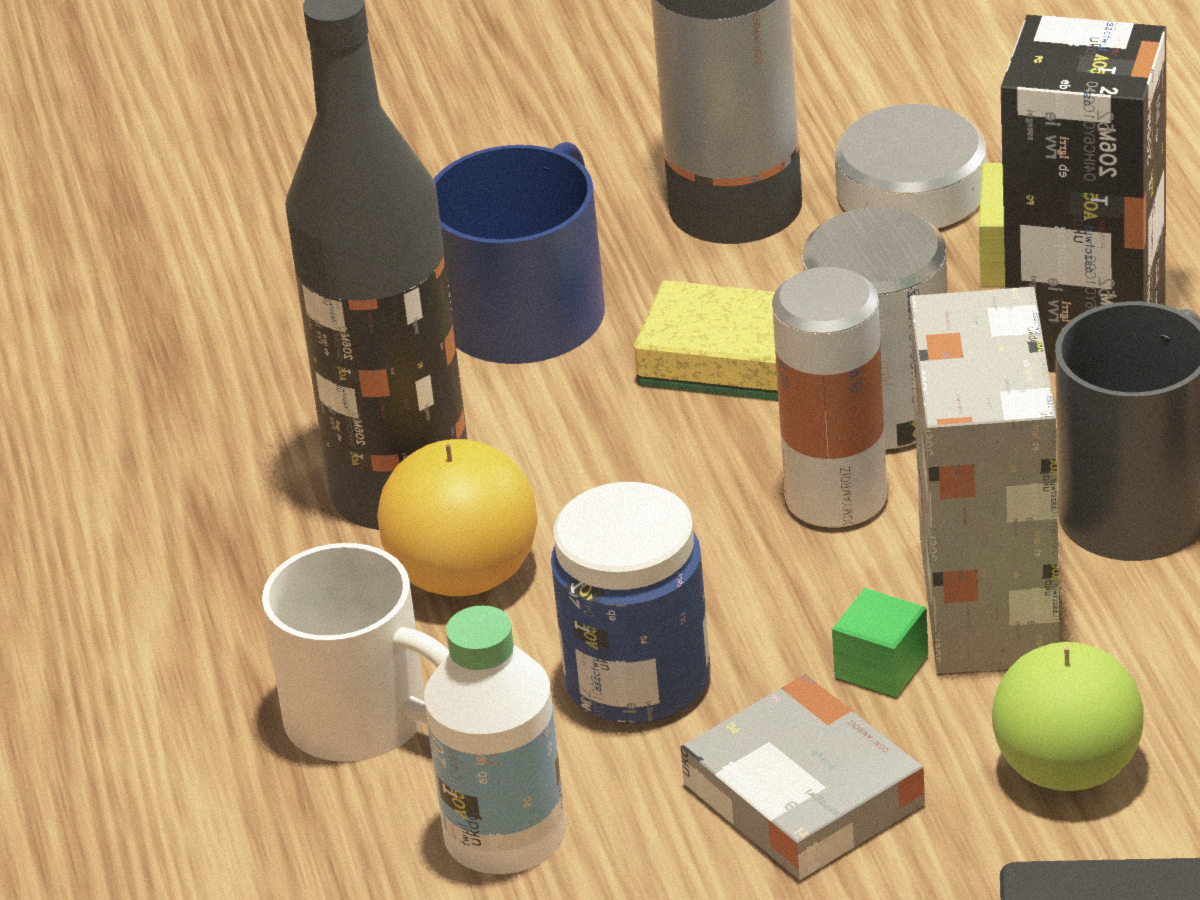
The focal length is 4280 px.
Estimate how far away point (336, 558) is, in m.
2.099
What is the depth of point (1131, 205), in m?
2.203
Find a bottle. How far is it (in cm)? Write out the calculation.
Location: (368, 275)
Opposite edges: (295, 270), (443, 251)
Apparent span = √((443 − 295)² + (270 − 251)²) = 149 px
Actual span ≈ 7.5 cm
Distance from the camera = focal length × actual span ÷ apparent span = 4280 × 7.5 ÷ 149 = 215.4 cm
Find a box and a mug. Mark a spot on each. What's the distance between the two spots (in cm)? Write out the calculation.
Box: pixel (985, 477), depth ≈ 202.7 cm
Mug: pixel (1129, 430), depth ≈ 210.9 cm
Difference across the image ≈ 8.1 cm
Depth difference = 210.9 − 202.7 = 8.2 cm
Total distance = √(difference across the image² + depth difference²) = √(8.1² + 8.2²) = 11.5 cm
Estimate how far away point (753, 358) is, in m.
2.271
